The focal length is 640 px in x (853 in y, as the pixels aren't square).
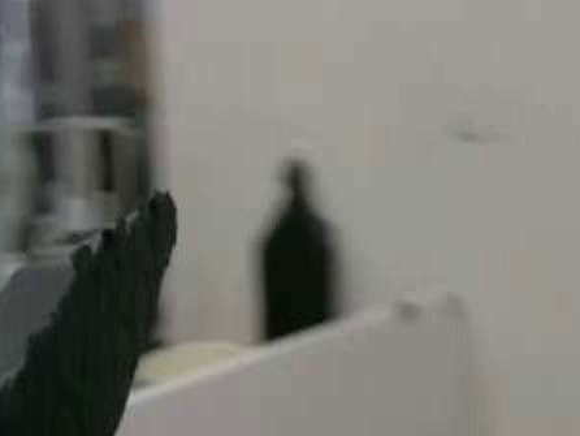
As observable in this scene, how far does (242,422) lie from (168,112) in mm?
1268

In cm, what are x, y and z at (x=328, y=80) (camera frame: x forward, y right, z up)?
(155.5, 9.8, 25.4)

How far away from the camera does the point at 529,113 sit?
45.30 inches

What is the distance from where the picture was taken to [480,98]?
1.232 m

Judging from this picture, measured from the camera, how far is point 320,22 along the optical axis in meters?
1.561

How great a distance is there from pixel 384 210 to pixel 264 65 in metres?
0.498

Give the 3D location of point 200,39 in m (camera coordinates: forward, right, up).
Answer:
(1.944, -0.256, 0.398)

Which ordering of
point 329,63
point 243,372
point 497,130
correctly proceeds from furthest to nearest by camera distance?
point 329,63 → point 497,130 → point 243,372

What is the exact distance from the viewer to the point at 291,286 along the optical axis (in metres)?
1.629

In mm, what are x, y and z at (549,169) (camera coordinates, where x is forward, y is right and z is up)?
(1125, 483, 68)

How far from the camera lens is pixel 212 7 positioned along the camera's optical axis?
188.4 cm

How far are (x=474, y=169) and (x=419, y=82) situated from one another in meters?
0.196

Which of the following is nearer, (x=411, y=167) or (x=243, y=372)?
(x=243, y=372)

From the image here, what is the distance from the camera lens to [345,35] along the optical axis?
1502 mm

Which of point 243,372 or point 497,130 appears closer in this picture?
point 243,372

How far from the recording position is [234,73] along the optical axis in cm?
182.7

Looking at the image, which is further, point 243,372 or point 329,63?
point 329,63

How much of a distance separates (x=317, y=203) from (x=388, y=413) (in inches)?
20.91

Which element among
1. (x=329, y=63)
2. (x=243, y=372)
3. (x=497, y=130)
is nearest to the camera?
(x=243, y=372)

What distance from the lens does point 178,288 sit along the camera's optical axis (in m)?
2.124

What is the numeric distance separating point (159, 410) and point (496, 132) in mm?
736

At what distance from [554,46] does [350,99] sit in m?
0.523

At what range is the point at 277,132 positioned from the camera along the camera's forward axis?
1.706 metres
